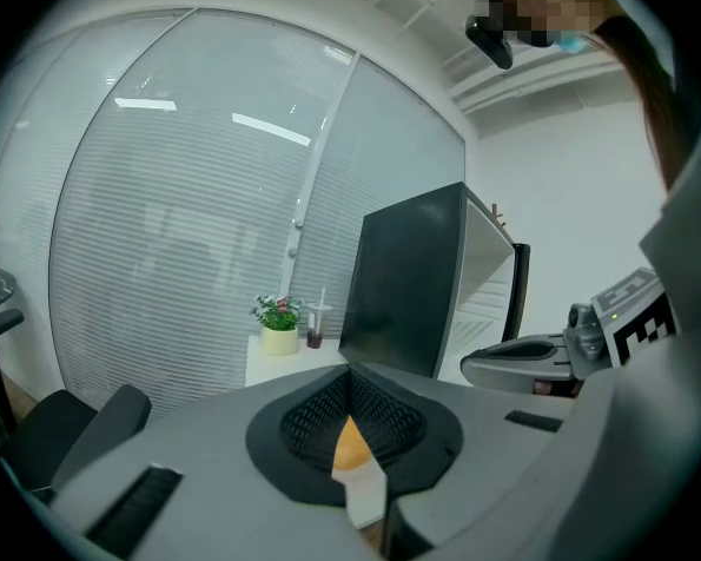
point (x=231, y=283) observed depth - 0.54 m
shallower of point (x=407, y=150) and point (x=513, y=283) - point (x=513, y=283)
distance camera to point (x=245, y=171) - 0.51 m
point (x=271, y=143) distance to camera - 0.53 m
point (x=243, y=335) depth from viewpoint - 0.57 m
